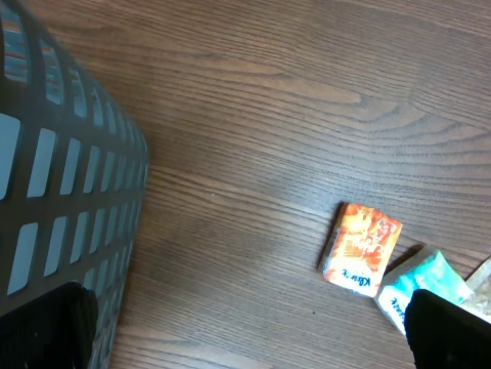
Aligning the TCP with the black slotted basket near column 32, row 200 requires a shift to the left.
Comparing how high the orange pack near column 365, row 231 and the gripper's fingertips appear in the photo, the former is higher.
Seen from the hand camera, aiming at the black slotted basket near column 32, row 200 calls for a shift up.
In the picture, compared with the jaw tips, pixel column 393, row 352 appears lower.
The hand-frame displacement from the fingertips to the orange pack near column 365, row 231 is 4.3 inches to the right, 3.9 inches down and 7.3 inches forward.
